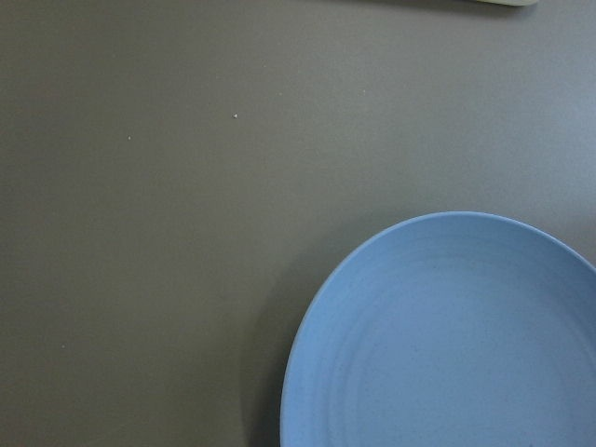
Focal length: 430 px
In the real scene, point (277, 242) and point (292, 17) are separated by seventeen centimetres, point to point.
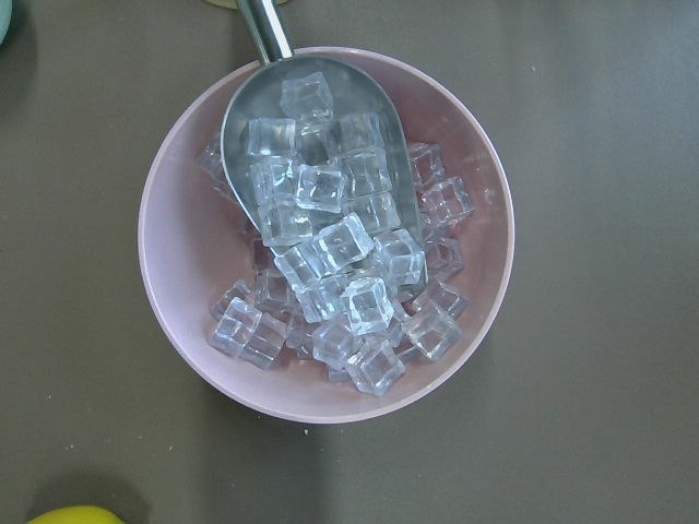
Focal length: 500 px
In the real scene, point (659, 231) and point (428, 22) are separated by twenty-two centimetres, point to point.
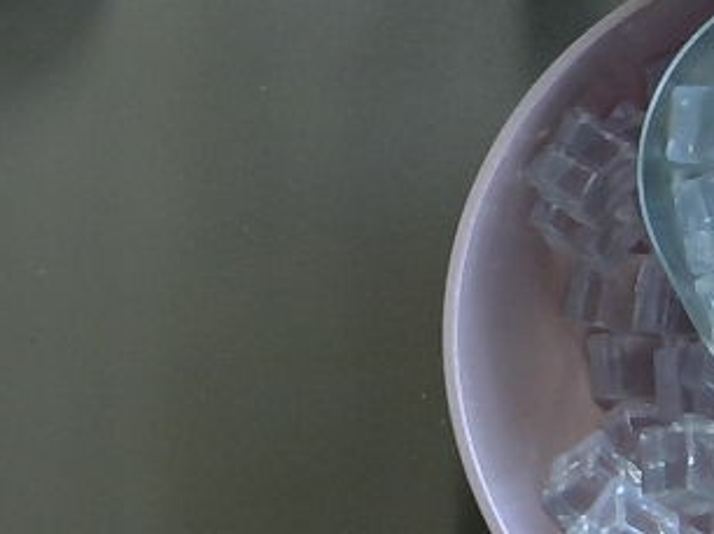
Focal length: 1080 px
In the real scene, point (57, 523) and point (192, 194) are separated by twelve centimetres, point to point.
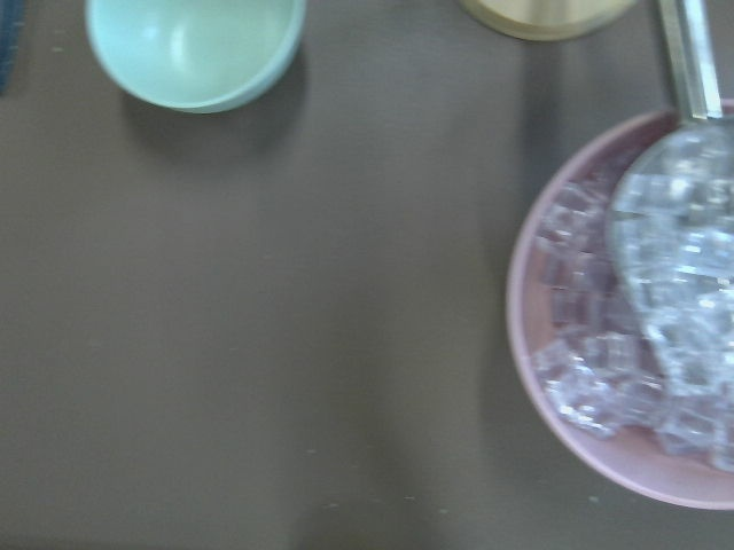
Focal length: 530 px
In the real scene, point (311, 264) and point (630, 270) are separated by twenty centimetres, point to point.
